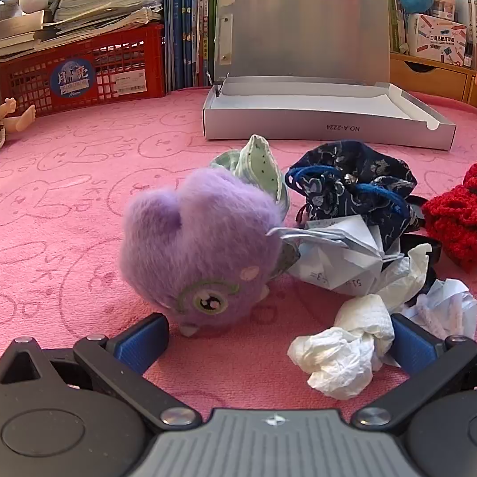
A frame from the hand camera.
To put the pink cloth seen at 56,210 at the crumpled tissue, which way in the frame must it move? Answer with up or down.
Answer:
down
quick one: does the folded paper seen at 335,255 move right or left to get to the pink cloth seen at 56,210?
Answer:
left
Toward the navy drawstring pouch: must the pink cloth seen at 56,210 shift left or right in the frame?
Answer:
right
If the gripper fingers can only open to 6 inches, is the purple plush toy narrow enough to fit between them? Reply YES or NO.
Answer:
YES
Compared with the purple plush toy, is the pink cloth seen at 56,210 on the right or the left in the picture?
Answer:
left
